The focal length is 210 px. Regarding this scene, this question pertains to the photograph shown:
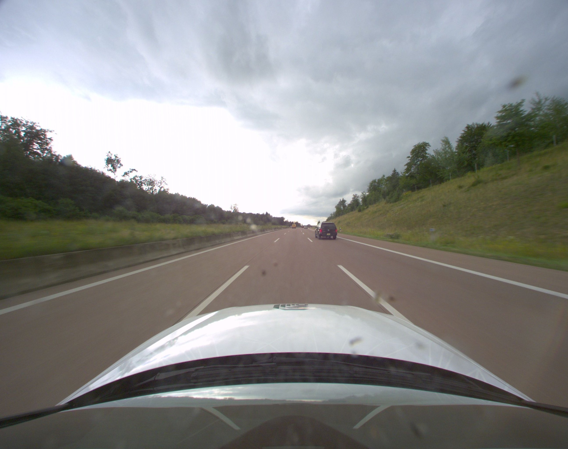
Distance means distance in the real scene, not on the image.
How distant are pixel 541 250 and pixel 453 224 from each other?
10.8 m

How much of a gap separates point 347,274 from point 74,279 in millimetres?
7975

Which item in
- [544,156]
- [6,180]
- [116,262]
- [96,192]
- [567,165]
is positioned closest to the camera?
[116,262]

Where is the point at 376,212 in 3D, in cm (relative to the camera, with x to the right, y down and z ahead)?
(2135, -263, 5126)

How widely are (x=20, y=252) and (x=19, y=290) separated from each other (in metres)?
1.00

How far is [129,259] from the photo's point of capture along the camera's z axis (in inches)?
333

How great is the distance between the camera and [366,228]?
131 ft

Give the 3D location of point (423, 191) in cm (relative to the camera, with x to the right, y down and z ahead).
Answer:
(2736, -631, 4297)

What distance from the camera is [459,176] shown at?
41.6 meters

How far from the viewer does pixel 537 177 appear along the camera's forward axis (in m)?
18.8

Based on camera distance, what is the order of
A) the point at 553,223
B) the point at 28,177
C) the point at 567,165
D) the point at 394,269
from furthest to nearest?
the point at 28,177 > the point at 567,165 > the point at 553,223 > the point at 394,269

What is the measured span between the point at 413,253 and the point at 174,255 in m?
12.3

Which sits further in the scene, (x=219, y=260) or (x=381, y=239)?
(x=381, y=239)

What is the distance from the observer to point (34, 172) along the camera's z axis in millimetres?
33948

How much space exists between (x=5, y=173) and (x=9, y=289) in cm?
4340

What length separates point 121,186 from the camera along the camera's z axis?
54641 mm

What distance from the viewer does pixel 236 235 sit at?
2461 cm

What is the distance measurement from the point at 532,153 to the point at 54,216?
213 ft

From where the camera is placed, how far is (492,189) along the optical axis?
72.3 feet

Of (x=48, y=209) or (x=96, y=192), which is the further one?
(x=96, y=192)

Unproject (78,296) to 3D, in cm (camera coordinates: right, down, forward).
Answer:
(-460, 160, 468)

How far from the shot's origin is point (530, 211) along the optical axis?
47.3ft

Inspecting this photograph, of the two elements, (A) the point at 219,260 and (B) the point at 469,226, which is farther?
(B) the point at 469,226
